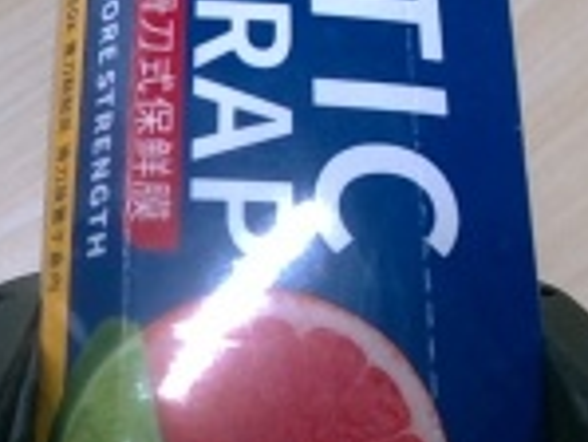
Measure the point at (219, 108) to the point at (297, 73), straight line. Give it in m. A rough figure will do.
Answer: 0.01 metres
Is the point at (297, 73) or is the point at (542, 69) the farther one from the camera?
a) the point at (542, 69)
b) the point at (297, 73)
Answer: a
What is the distance between the camera and the box at (294, 297)?
a) 0.08 metres
b) 0.06 metres
c) 0.12 metres
Answer: a
